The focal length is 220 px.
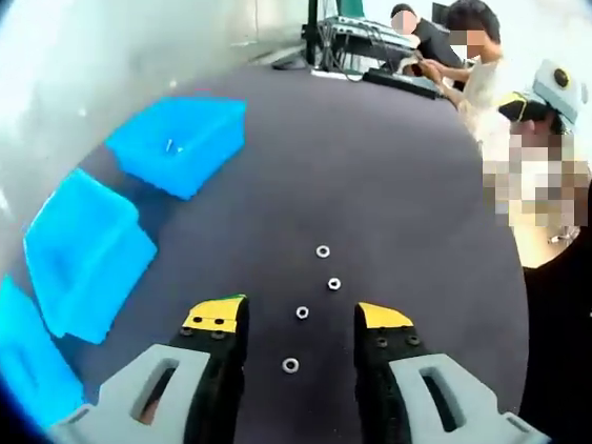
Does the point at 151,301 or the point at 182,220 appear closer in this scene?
the point at 151,301

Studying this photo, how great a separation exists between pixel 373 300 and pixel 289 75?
1.650 feet

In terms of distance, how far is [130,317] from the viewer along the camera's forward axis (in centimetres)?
12.6

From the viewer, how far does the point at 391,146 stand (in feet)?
0.842

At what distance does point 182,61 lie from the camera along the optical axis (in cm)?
42.4

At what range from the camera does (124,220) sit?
121mm

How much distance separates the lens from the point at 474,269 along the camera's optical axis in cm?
15.0

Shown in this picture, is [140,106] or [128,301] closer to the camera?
[128,301]

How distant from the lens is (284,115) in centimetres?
30.3

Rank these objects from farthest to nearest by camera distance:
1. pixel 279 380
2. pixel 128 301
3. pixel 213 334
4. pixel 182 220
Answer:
pixel 182 220
pixel 128 301
pixel 279 380
pixel 213 334

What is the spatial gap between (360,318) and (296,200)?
0.414 ft

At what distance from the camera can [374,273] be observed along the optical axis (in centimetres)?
15.5

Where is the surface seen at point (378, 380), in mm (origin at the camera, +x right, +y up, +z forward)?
(26, -52, 55)

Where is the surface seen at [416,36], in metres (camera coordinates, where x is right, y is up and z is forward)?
(0.947, 1.431, 1.092)

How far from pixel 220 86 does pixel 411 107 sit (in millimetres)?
402

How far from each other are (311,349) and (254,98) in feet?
1.256

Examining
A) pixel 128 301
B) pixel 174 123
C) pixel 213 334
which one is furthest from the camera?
pixel 174 123

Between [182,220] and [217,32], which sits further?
[217,32]

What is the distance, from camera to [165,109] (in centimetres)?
25.1

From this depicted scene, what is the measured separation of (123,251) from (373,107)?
0.398 metres

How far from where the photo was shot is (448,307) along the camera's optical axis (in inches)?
5.26

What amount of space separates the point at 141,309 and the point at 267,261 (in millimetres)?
109

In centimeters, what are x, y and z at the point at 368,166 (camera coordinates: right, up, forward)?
(7.9, 6.0, 23.0)
